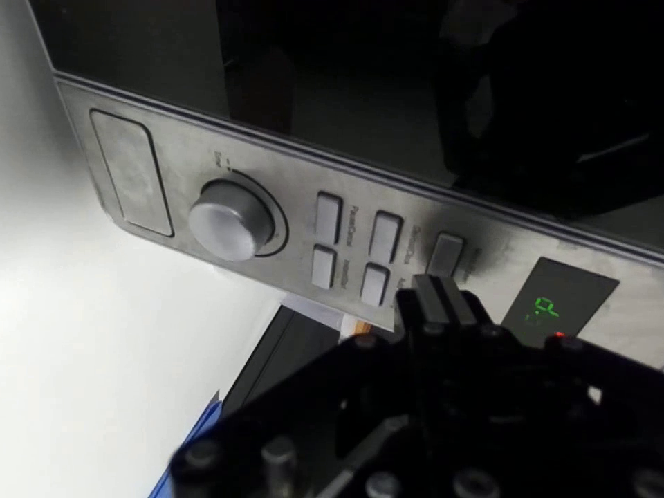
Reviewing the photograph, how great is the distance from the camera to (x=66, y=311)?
27.5 cm

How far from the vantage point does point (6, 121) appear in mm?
201

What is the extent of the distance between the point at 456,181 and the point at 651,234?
55mm

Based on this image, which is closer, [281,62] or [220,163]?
[281,62]

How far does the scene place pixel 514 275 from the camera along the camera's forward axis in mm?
165

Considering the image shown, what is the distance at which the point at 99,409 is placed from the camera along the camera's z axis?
1.115 ft

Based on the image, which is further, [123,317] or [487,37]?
[123,317]

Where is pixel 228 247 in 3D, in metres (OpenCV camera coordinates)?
(-0.040, 0.000, 0.198)

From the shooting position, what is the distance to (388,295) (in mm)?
199

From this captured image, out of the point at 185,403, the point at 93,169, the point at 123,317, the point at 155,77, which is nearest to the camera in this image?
the point at 155,77

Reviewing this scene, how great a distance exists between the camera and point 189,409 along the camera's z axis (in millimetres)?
491

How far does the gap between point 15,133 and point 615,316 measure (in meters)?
0.232

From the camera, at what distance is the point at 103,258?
288mm

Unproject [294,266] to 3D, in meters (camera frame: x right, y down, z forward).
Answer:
(-0.015, 0.007, 0.209)

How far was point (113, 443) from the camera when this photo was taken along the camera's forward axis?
374 mm

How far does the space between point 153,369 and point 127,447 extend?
6.5 centimetres

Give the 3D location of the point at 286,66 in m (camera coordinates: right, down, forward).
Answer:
(-0.013, -0.052, 0.146)

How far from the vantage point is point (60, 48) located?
6.89 inches

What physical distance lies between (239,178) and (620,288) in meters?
0.131

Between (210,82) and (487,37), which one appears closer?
(487,37)

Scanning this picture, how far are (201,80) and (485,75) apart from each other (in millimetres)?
87

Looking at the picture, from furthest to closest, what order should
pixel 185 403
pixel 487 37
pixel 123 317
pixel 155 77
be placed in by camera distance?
pixel 185 403, pixel 123 317, pixel 155 77, pixel 487 37

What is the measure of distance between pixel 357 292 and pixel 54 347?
0.177m
